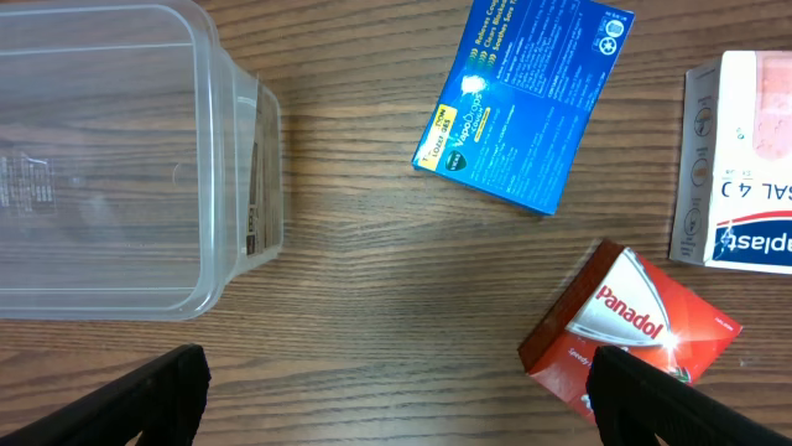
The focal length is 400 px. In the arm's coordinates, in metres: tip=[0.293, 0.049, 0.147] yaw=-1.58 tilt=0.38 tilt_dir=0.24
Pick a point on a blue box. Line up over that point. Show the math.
Blue box: pixel (540, 45)
Where the gripper would land: (418, 262)
Error right in the image: about 0.064 m
Error up in the image: about 0.121 m
Image right, in the arm's axes = (cos(yaw), sin(yaw)) = (cos(-1.58), sin(-1.58)) = (-0.009, -1.000)
Image up, in the arm's axes = (-sin(yaw), cos(yaw)) = (1.000, -0.009)
Move = error right * image right + error up * image up = 0.064 * (-0.009, -1.000) + 0.121 * (1.000, -0.009) = (0.120, -0.065) m
Target = tip + move = (0.293, 0.049) + (0.120, -0.065) = (0.413, -0.016) m
Length of the move = sqrt(0.120^2 + (-0.065)^2) = 0.136 m
Already lined up (within 0.02 m)? 0.136 >= 0.02, so no
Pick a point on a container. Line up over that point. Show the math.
Container: pixel (141, 196)
Where the gripper would land: (418, 262)
Error right in the image: about -0.190 m
Error up in the image: about 0.041 m
Image right, in the arm's axes = (cos(yaw), sin(yaw)) = (cos(-1.58), sin(-1.58)) = (-0.009, -1.000)
Image up, in the arm's axes = (-sin(yaw), cos(yaw)) = (1.000, -0.009)
Move = error right * image right + error up * image up = -0.190 * (-0.009, -1.000) + 0.041 * (1.000, -0.009) = (0.043, 0.190) m
Target = tip + move = (0.293, 0.049) + (0.043, 0.190) = (0.336, 0.239) m
Length of the move = sqrt(0.043^2 + 0.190^2) = 0.195 m
Already lined up (within 0.02 m)? 0.195 >= 0.02, so no
